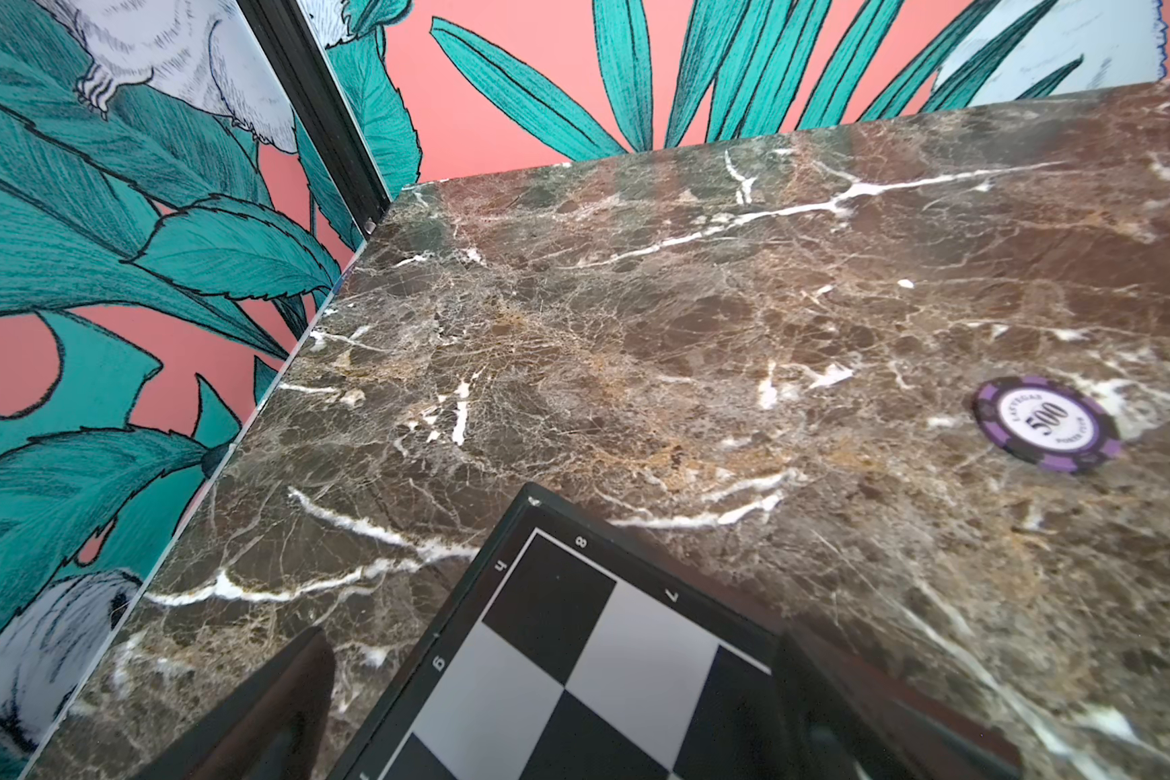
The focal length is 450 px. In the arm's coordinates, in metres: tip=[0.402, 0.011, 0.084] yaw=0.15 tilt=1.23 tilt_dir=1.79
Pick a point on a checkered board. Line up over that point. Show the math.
Checkered board: pixel (564, 672)
Spot straight below the gripper: (578, 695)
Offset right in the image ≈ -0.004 m
Offset up in the image ≈ 0.006 m
Image right, in the arm's axes = (cos(yaw), sin(yaw)) = (cos(0.15), sin(0.15)) = (0.989, 0.149)
Image up, in the arm's axes = (-sin(yaw), cos(yaw)) = (-0.149, 0.989)
Move = offset right × image right + offset up × image up = -0.004 × (0.989, 0.149) + 0.006 × (-0.149, 0.989) = (-0.005, 0.005) m
Goal = tip + move = (0.402, 0.011) + (-0.005, 0.005) = (0.397, 0.016) m
Length of the move = √((-0.005)² + 0.005²) = 0.007 m
Lined up already (within 0.02 m)? 0.007 < 0.02, so yes
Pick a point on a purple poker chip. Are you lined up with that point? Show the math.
Purple poker chip: pixel (1046, 424)
Spot straight below the gripper: (578, 695)
Offset right in the image ≈ 0.178 m
Offset up in the image ≈ 0.077 m
Image right, in the arm's axes = (cos(yaw), sin(yaw)) = (cos(0.15), sin(0.15)) = (0.989, 0.149)
Image up, in the arm's axes = (-sin(yaw), cos(yaw)) = (-0.149, 0.989)
Move = offset right × image right + offset up × image up = 0.178 × (0.989, 0.149) + 0.077 × (-0.149, 0.989) = (0.165, 0.103) m
Goal = tip + move = (0.402, 0.011) + (0.165, 0.103) = (0.567, 0.114) m
Length of the move = √(0.165² + 0.103²) = 0.195 m
Lined up (within 0.02 m)? 0.195 ≥ 0.02, so no
